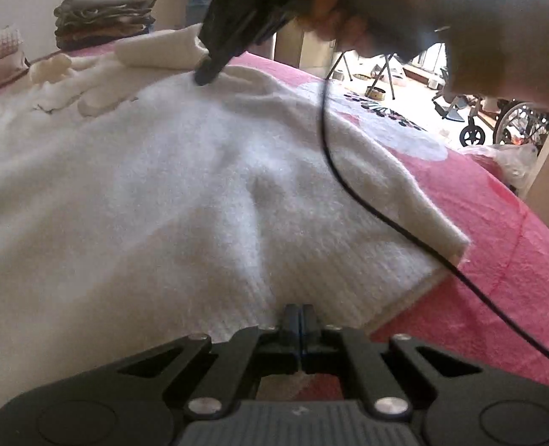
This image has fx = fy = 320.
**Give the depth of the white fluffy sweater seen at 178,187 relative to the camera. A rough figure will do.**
21 centimetres

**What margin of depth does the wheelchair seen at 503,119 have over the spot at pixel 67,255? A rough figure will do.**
108 centimetres

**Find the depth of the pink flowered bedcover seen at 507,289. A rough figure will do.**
17 centimetres

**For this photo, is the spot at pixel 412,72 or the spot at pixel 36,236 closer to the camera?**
the spot at pixel 36,236

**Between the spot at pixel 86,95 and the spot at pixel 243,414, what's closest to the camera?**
the spot at pixel 243,414

